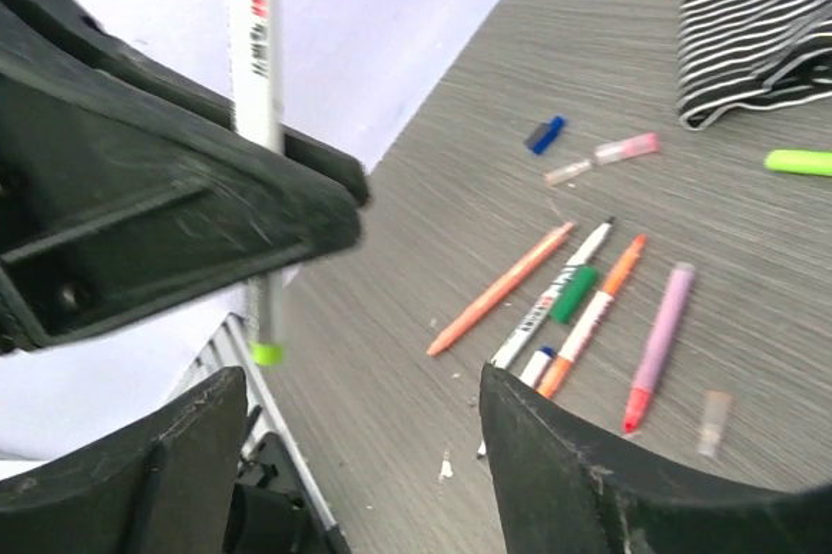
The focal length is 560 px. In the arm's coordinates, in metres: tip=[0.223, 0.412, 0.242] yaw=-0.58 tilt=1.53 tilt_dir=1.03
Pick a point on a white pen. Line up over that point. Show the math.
White pen: at (531, 322)
Where the gripper would land: (648, 543)
Gap right in the picture ≈ -0.031 m
Gap up in the picture ≈ 0.147 m
Picture right, in the arm's axes = (cos(yaw), sin(yaw)) = (cos(-0.58), sin(-0.58)) = (0.836, -0.548)
Picture up, in the arm's axes = (-sin(yaw), cos(yaw)) = (0.548, 0.836)
Move = gap right × picture right + gap up × picture up = -0.031 × (0.836, -0.548) + 0.147 × (0.548, 0.836) = (0.055, 0.140) m
Target = tip + move = (0.223, 0.412) + (0.055, 0.140) = (0.278, 0.552) m
Distance to move = √(0.055² + 0.140²) = 0.150 m
Already lined up (within 0.02 m)? 0.150 ≥ 0.02, so no
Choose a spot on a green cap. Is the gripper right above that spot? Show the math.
Green cap: at (576, 291)
Where the gripper would land: (648, 543)
Gap right in the picture ≈ 0.003 m
Gap up in the picture ≈ 0.155 m
Picture right, in the arm's axes = (cos(yaw), sin(yaw)) = (cos(-0.58), sin(-0.58)) = (0.836, -0.548)
Picture up, in the arm's axes = (-sin(yaw), cos(yaw)) = (0.548, 0.836)
Move = gap right × picture right + gap up × picture up = 0.003 × (0.836, -0.548) + 0.155 × (0.548, 0.836) = (0.087, 0.128) m
Target = tip + move = (0.223, 0.412) + (0.087, 0.128) = (0.310, 0.540) m
Distance to move = √(0.087² + 0.128²) = 0.155 m
Lined up (within 0.02 m)? 0.155 ≥ 0.02, so no
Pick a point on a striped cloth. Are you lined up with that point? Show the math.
Striped cloth: at (753, 15)
Where the gripper would land: (648, 543)
Gap right in the picture ≈ 0.163 m
Gap up in the picture ≈ 0.291 m
Picture right, in the arm's axes = (cos(yaw), sin(yaw)) = (cos(-0.58), sin(-0.58)) = (0.836, -0.548)
Picture up, in the arm's axes = (-sin(yaw), cos(yaw)) = (0.548, 0.836)
Move = gap right × picture right + gap up × picture up = 0.163 × (0.836, -0.548) + 0.291 × (0.548, 0.836) = (0.296, 0.154) m
Target = tip + move = (0.223, 0.412) + (0.296, 0.154) = (0.519, 0.566) m
Distance to move = √(0.296² + 0.154²) = 0.334 m
Lined up (within 0.02 m)? 0.334 ≥ 0.02, so no
